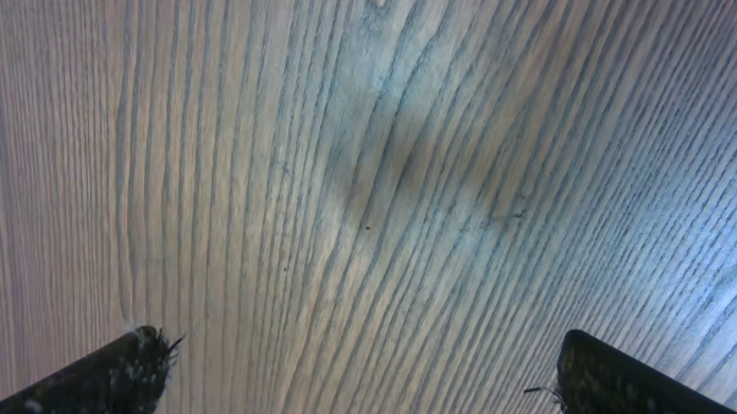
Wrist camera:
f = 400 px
What's the camera depth reading for the spot at pixel 333,407 (m)?
About 0.225 m.
Judge whether the spot at pixel 328,78 lies more than 0.077 m away from the camera.
Yes.
distance camera the spot at pixel 413,327
Report lengths in m.
About 0.193 m.
Need depth of the spot at pixel 482,349 from the camera. Report lengths in m.
About 0.187 m.
Please compute the straight-line distance between the spot at pixel 333,407 and the spot at pixel 328,78. Report lengths in m.
About 0.178 m.
Which object, the spot at pixel 733,225 or the spot at pixel 51,266, has more distance to the camera?
The spot at pixel 51,266.
